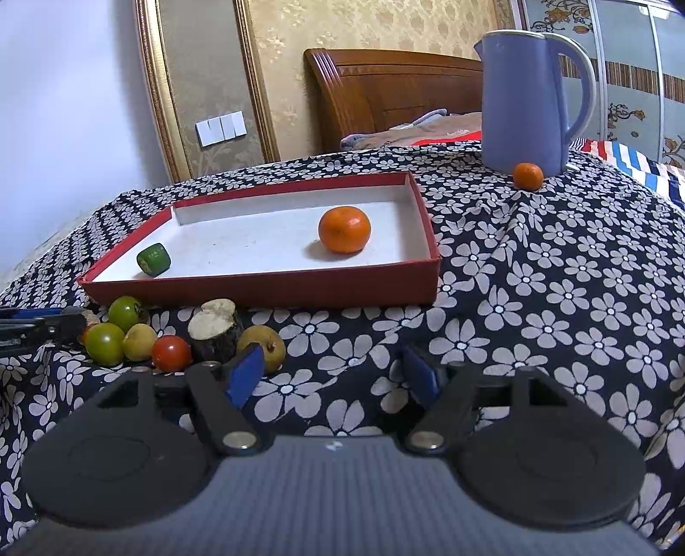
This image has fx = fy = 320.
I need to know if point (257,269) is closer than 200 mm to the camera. No
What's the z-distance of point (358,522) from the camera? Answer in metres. 0.037
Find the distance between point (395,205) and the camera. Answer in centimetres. 34.4
